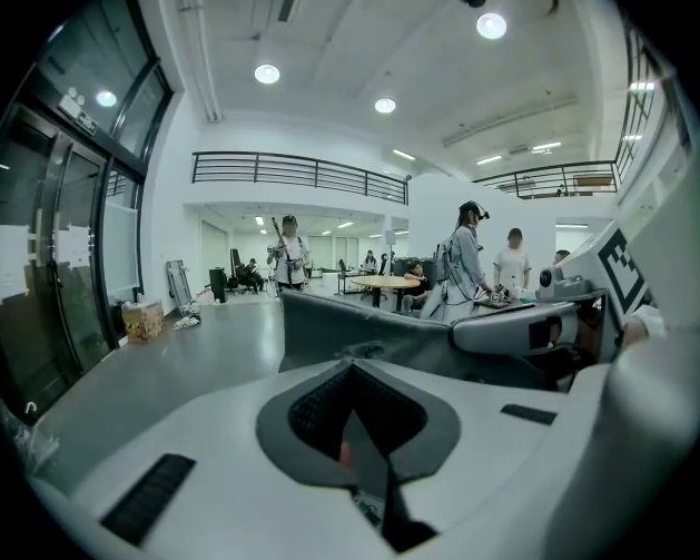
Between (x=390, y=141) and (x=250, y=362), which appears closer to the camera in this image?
(x=250, y=362)

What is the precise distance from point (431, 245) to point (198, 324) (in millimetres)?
5991

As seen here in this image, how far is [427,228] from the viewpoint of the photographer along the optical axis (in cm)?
478.9

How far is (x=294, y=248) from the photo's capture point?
199.9 centimetres

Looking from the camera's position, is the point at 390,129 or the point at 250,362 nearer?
the point at 250,362

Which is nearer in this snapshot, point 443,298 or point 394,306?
point 443,298

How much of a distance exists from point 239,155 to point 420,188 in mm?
5397

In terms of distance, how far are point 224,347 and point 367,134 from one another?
6.537m

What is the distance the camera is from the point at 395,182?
5.356 m

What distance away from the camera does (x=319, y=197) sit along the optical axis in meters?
4.227

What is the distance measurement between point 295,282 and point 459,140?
8105 millimetres

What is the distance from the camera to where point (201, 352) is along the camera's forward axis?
1.599m

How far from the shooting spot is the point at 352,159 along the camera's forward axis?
180.45 inches

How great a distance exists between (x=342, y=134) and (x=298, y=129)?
137.8 centimetres

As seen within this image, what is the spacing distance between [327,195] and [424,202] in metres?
3.038

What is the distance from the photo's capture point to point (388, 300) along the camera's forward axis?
4.274 metres

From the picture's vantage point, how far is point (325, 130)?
407.1 cm

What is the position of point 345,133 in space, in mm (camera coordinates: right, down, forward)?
(-141, -4636, 4248)

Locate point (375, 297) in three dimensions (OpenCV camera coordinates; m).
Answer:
(0.378, 0.264, 2.448)

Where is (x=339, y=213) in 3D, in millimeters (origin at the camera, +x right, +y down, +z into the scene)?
(-313, -2088, 4998)

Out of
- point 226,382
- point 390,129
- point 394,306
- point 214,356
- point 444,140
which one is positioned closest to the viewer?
point 226,382

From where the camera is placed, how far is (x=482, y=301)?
1.214m

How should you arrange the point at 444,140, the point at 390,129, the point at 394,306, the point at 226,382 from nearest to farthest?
the point at 226,382 → the point at 394,306 → the point at 390,129 → the point at 444,140
